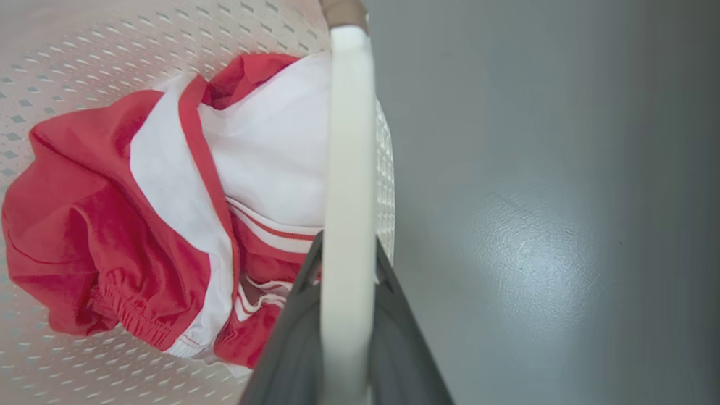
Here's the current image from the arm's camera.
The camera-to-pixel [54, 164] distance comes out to 19.9 cm.
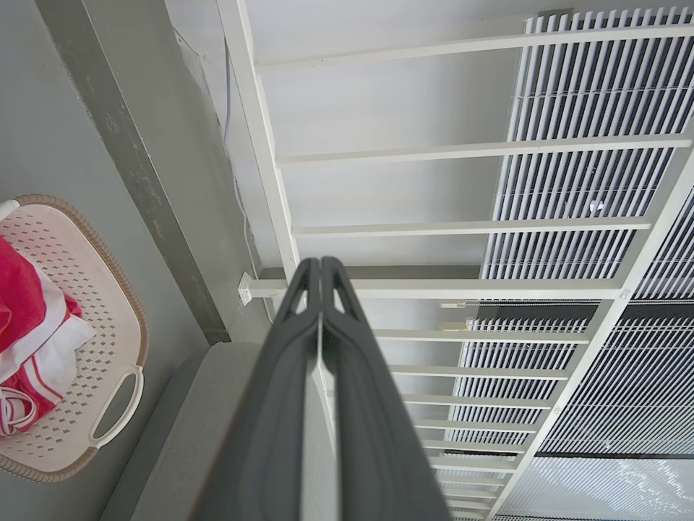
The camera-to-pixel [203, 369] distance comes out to 70.0 cm.
